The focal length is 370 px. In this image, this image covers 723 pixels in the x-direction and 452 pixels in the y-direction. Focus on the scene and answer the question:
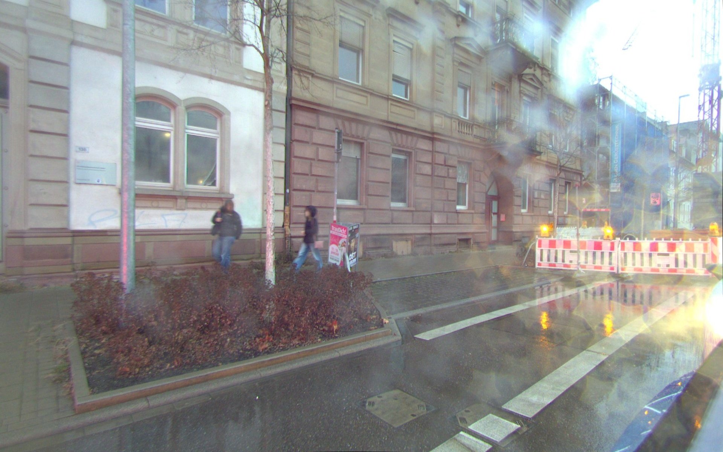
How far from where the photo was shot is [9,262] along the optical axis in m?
6.59

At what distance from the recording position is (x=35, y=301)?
6.21 m

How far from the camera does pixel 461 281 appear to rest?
353 inches

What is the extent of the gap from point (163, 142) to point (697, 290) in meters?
13.9

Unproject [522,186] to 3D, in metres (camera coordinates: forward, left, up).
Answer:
(18.16, -8.04, 1.64)

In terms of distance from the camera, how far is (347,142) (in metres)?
11.5

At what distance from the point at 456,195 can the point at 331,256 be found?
8.07m

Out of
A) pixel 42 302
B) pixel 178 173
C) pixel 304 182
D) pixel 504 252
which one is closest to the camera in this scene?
pixel 42 302

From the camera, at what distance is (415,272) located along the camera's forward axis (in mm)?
9418

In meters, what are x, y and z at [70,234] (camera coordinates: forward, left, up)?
(7.08, 5.42, -0.24)

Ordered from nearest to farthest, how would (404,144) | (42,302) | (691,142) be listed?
(42,302)
(404,144)
(691,142)

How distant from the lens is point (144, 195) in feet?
26.0

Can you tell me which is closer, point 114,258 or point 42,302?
point 42,302

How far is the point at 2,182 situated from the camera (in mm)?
6847

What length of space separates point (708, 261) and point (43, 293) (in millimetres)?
15010

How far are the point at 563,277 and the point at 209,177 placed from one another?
1030cm

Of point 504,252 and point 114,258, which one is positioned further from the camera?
point 504,252

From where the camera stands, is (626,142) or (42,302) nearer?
(42,302)

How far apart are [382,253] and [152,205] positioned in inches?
267

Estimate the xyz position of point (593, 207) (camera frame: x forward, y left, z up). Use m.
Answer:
(23.06, -14.60, 0.82)

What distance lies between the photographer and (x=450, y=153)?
1445 cm

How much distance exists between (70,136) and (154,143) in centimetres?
150

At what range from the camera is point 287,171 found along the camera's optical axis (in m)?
10.0
